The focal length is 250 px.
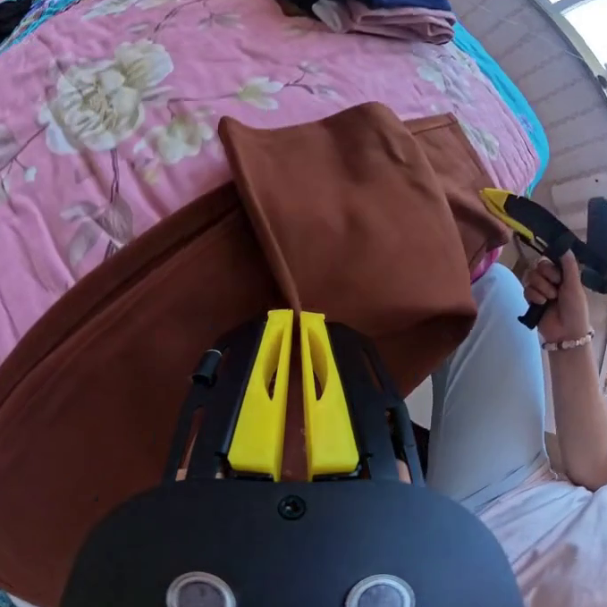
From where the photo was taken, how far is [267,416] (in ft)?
0.23

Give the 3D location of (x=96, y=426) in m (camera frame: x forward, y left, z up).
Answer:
(0.143, 0.165, -0.097)

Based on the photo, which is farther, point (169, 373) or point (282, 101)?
point (282, 101)

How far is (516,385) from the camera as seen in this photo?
26.0cm

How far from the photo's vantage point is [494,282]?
1.115 ft

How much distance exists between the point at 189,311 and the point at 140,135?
18.2cm

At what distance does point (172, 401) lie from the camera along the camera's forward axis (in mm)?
169

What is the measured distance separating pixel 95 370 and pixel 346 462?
0.636ft

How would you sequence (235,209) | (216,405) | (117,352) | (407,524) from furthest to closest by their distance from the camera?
(235,209) → (117,352) → (216,405) → (407,524)

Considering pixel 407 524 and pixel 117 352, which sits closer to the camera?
pixel 407 524

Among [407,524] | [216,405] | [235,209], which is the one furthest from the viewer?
[235,209]

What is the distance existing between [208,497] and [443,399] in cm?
37.5

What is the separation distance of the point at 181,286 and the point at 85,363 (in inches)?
3.98

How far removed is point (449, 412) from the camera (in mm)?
307

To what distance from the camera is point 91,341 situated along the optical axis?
15.0 cm

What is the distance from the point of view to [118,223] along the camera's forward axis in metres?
0.18

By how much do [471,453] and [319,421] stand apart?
32.8 centimetres

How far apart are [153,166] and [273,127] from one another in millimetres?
120

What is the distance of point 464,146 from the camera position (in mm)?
293

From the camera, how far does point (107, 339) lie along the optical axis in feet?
0.51

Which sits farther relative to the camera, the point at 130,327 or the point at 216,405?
the point at 130,327

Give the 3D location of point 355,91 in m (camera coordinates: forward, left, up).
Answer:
(0.245, -0.065, 0.264)

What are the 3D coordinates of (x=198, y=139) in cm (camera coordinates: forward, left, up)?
(19.3, 9.7, 15.4)
